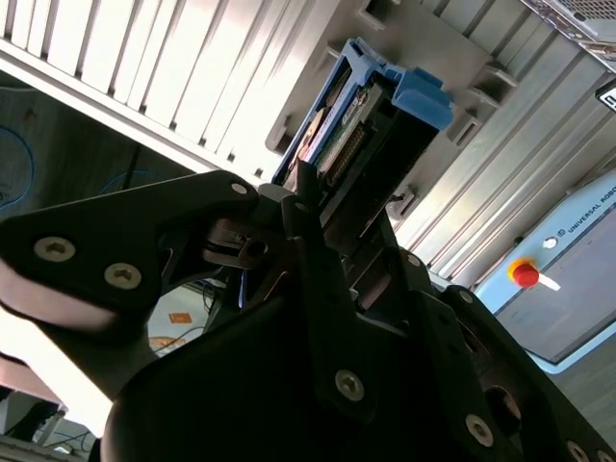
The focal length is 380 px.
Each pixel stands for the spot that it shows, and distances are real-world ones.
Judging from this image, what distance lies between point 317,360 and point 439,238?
495 millimetres

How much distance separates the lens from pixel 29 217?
0.072 m

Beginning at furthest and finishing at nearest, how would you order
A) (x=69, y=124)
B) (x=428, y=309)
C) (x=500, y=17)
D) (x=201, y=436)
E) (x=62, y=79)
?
(x=69, y=124)
(x=62, y=79)
(x=500, y=17)
(x=428, y=309)
(x=201, y=436)

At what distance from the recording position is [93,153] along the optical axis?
4.443ft

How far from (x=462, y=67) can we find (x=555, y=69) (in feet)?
0.342

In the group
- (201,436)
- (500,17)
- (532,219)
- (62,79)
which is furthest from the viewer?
(532,219)

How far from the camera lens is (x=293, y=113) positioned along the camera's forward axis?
0.448 meters

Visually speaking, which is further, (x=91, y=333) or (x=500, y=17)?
(x=500, y=17)

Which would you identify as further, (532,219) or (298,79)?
(532,219)

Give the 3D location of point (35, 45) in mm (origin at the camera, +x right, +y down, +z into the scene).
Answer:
(-309, -208, 428)

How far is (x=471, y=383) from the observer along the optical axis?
79 mm

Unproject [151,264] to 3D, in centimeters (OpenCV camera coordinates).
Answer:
(-3.1, 0.7, 7.5)

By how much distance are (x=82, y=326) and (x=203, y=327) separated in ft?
5.254

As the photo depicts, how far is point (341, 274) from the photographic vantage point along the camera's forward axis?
0.307ft

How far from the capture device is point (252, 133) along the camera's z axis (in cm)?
46.9

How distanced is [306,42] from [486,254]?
0.370 m

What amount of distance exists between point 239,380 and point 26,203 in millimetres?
1781

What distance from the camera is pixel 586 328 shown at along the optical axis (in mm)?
562

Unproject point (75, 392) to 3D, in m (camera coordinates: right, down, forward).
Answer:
(-0.041, 0.029, 0.067)

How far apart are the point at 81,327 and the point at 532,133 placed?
0.509 metres

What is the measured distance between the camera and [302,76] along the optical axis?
42.7 cm

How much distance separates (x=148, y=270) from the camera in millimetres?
74

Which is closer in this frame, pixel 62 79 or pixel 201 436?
pixel 201 436
